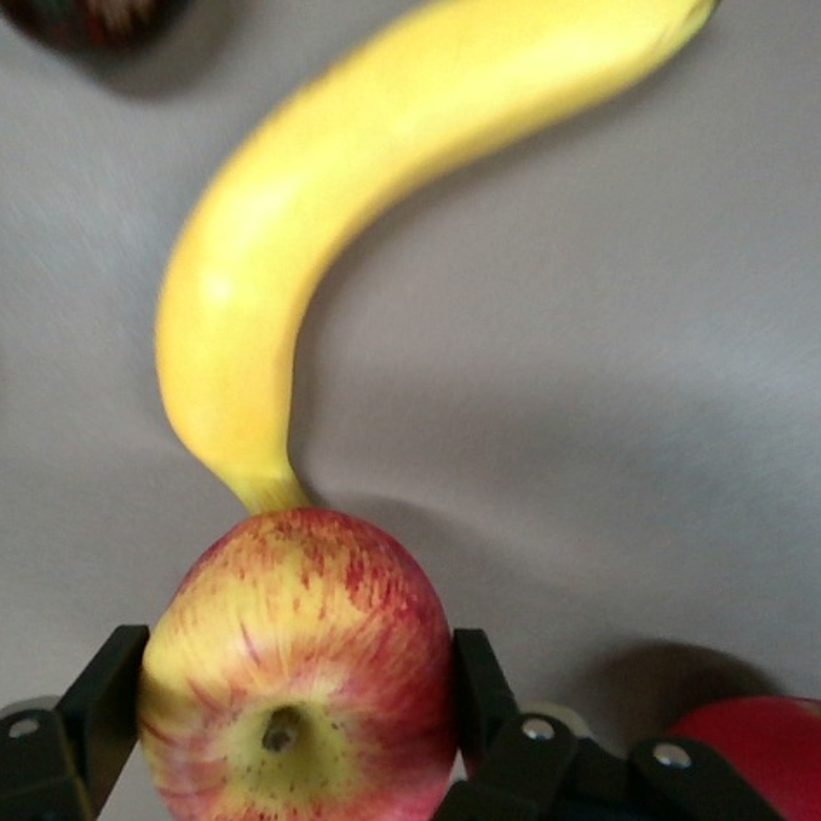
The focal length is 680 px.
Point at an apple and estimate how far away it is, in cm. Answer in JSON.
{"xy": [295, 707], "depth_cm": 13.9}
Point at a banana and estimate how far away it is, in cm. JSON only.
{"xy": [466, 77], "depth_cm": 16.1}
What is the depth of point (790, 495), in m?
0.206
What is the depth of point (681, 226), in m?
0.198
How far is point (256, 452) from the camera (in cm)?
19.0
